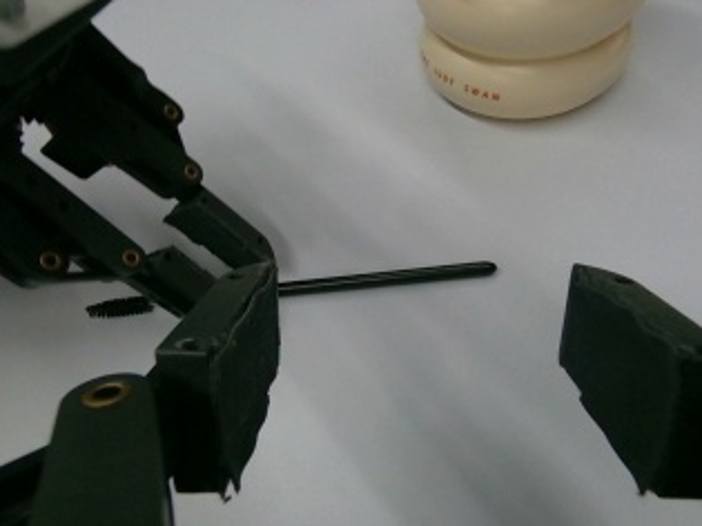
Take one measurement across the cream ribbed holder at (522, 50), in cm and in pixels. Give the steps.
Physical size ≈ 9.3 cm
Edges: (422, 55), (627, 55)
Size in the image = 627 - 422 = 205 px
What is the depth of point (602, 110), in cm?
23.0
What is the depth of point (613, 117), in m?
0.23
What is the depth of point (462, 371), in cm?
17.1
